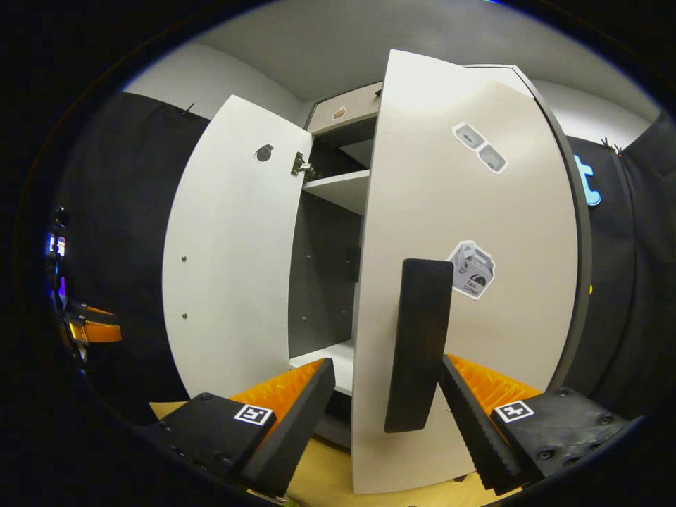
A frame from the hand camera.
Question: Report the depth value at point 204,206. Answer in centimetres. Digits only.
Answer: 30.7

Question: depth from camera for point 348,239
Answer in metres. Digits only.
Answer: 0.593

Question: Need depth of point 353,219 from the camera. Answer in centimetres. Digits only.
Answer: 60.5

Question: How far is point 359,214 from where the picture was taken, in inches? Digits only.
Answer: 24.5

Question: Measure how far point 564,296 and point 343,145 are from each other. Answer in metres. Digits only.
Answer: 0.568

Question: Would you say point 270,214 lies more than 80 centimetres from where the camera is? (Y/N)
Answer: N

